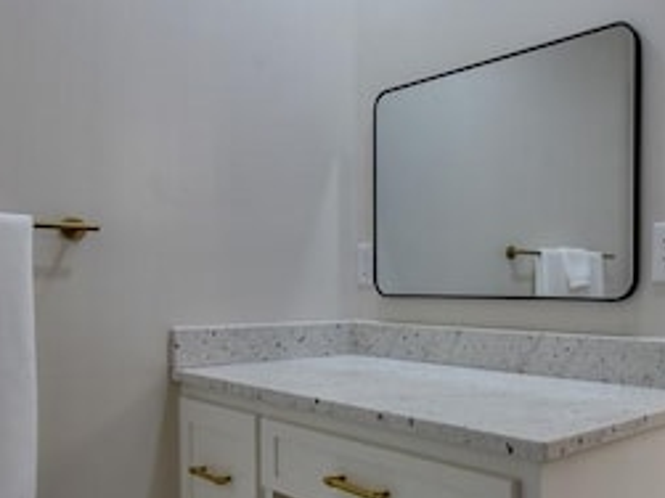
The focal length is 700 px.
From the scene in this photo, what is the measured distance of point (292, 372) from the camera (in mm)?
1744

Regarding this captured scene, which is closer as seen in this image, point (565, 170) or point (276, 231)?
point (565, 170)

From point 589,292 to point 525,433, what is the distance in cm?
61

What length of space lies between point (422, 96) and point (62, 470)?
4.08 ft

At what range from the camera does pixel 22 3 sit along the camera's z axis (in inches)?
69.4

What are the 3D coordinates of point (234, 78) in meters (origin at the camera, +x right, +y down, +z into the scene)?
(-0.22, -0.43, 2.00)

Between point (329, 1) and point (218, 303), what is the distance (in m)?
0.93

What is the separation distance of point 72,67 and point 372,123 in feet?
2.44

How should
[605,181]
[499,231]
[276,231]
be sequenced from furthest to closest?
[276,231], [499,231], [605,181]

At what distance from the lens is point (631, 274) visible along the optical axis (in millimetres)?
1353

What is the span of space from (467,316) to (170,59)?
95cm

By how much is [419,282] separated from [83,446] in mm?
874

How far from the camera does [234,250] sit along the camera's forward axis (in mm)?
1973

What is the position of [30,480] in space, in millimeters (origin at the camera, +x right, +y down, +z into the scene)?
(-574, 475, 1591)

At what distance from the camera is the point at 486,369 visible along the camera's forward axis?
1.66 meters

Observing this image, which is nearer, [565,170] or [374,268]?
[565,170]

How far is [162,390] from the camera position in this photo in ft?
6.10

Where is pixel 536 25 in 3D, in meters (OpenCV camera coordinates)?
(0.48, -0.53, 1.63)

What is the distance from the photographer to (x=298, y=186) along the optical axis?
2.08 meters

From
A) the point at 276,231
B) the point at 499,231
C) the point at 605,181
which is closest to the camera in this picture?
the point at 605,181

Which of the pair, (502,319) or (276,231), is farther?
(276,231)

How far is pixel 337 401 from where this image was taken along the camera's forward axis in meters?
1.27

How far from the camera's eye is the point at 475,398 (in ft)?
4.18
